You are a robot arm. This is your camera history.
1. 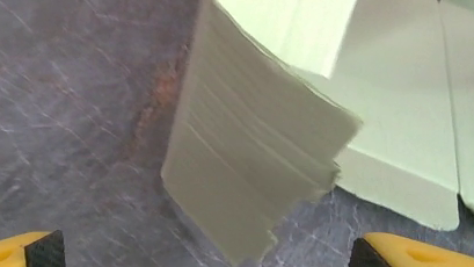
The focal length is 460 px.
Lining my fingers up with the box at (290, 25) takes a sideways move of 2.0 centimeters right.
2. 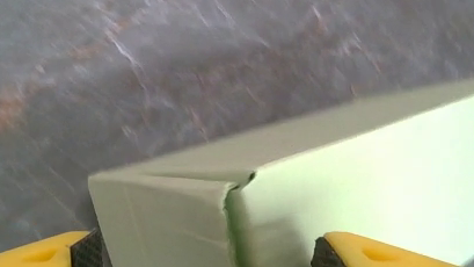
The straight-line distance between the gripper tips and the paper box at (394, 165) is 5.5 centimeters.
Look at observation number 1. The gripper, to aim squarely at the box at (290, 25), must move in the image up.
